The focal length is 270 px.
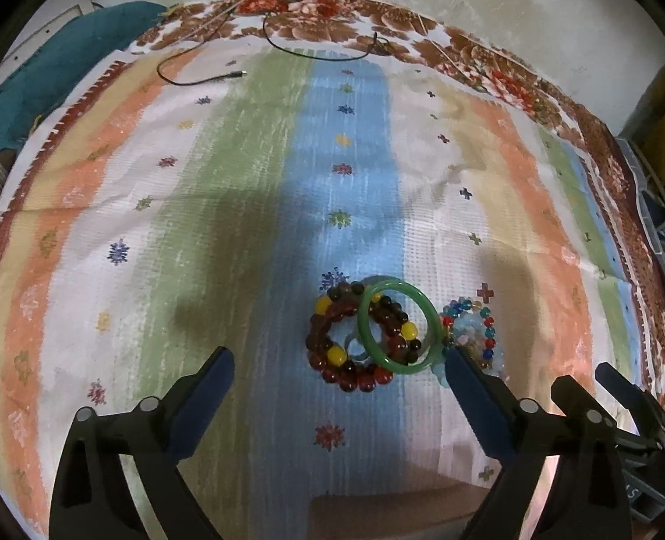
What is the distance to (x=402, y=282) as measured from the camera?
0.21m

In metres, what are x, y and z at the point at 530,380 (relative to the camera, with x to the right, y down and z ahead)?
(0.195, 0.108, 0.195)

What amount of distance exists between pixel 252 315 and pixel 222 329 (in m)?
0.03

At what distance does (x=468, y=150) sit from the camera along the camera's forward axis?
313 mm

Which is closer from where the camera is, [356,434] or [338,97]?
[356,434]

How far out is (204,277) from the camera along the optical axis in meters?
0.19

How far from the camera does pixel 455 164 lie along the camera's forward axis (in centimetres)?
29.6

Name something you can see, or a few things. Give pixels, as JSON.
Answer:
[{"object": "metal box", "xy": [378, 521]}, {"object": "green bangle", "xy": [366, 334]}, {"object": "crate", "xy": [656, 215]}, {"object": "teal cushion", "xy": [51, 75]}, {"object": "dark red bead bracelet", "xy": [335, 372]}, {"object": "multicolour bead bracelet", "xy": [463, 303]}]

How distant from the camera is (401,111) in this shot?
322 mm

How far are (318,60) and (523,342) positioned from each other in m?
0.50

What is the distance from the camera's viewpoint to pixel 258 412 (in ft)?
0.52

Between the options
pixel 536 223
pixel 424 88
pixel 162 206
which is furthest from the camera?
pixel 424 88

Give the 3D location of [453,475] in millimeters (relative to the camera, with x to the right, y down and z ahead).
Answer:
(98, 168, 156)

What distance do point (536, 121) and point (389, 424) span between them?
729 mm

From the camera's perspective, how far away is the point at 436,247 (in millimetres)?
233

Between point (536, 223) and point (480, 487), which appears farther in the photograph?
point (536, 223)

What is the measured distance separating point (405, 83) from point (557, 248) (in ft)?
1.16

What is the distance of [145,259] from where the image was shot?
0.18 metres
